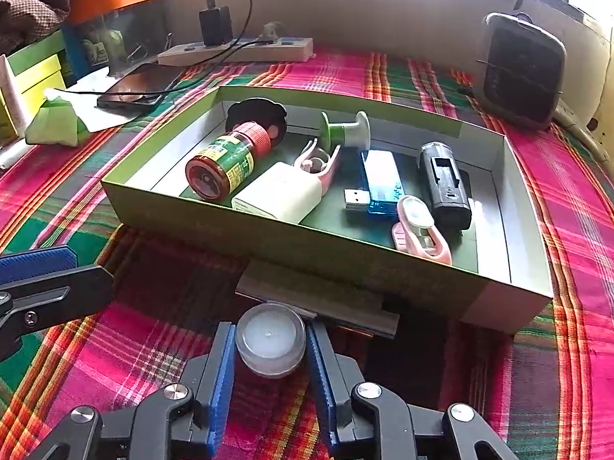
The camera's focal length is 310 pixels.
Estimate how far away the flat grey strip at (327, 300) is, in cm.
13.7
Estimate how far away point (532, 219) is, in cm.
12.2
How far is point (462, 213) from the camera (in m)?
0.148
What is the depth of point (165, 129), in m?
0.201
